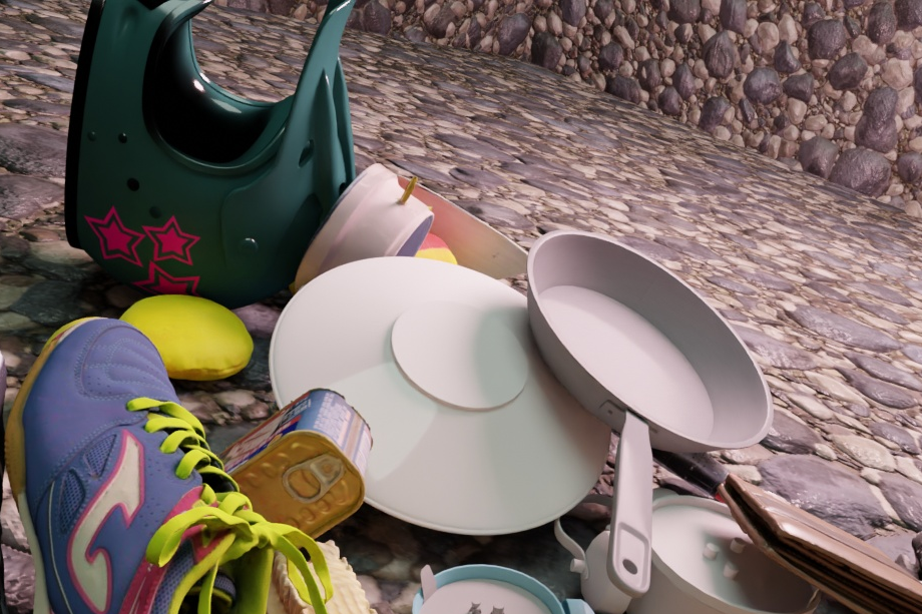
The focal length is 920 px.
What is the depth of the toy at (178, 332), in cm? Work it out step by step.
Opposite edges: (120, 319), (241, 319)
Real size ≈ 8.7 cm
Size in the image = 241 − 120 = 121 px
Distance = focal length × real size / size in the image = 920 × 8.7 / 121 = 66.1 cm
